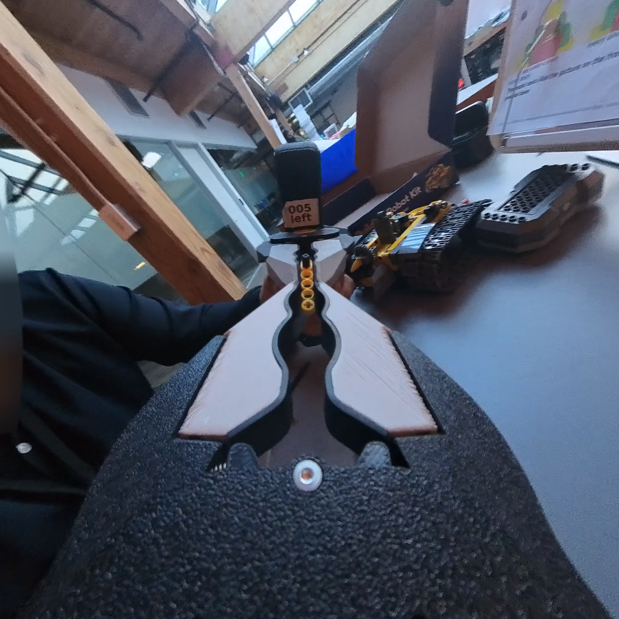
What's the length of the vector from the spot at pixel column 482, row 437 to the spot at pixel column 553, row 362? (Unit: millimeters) ~153 mm
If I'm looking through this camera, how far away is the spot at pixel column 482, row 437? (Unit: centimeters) ~6.3 cm
